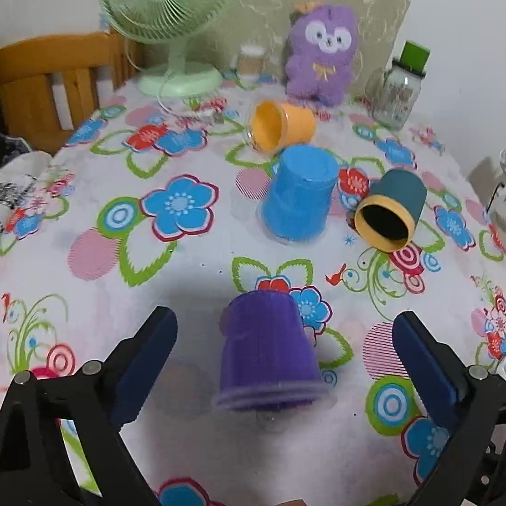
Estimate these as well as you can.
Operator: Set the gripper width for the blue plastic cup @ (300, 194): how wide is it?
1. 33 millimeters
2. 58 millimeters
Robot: 2
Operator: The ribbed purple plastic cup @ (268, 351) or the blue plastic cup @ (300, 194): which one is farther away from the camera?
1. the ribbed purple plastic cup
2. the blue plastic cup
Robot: 2
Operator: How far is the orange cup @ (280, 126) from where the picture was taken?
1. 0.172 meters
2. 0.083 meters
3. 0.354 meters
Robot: 3
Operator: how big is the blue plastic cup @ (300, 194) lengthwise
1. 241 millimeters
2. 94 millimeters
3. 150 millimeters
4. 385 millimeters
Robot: 2
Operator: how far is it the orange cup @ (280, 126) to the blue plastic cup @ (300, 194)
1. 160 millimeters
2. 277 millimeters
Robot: 1
